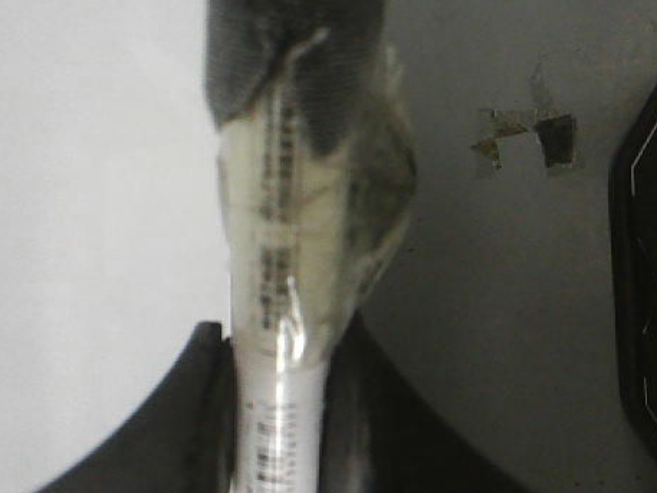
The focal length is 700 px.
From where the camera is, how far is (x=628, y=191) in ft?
2.770

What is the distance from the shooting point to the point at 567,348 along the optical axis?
3.076ft

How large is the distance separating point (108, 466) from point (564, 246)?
3.037ft

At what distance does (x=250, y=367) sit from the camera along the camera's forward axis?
0.325ft

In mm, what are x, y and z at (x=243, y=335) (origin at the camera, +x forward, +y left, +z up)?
(97, 12, -12)

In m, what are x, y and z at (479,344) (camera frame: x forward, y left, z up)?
(0.963, -0.200, -0.130)

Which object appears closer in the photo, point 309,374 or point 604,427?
point 309,374

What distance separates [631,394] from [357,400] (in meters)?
0.886

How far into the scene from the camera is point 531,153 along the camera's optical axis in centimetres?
94.9

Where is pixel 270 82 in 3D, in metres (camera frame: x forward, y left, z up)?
(0.076, 0.006, 0.018)

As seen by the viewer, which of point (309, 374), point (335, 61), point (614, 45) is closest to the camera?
point (335, 61)

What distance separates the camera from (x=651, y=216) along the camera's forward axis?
0.824 metres

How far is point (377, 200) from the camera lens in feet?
0.309

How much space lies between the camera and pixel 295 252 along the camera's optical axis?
89mm

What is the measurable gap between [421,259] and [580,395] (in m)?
0.261

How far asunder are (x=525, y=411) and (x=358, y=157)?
0.926 m

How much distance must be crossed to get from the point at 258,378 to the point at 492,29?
945mm

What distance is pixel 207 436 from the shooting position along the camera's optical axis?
8.6cm

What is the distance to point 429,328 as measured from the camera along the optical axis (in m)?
0.979

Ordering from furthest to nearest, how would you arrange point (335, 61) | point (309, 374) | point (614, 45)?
1. point (614, 45)
2. point (309, 374)
3. point (335, 61)

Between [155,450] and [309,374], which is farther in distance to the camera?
[309,374]

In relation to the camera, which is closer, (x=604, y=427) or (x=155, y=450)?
(x=155, y=450)
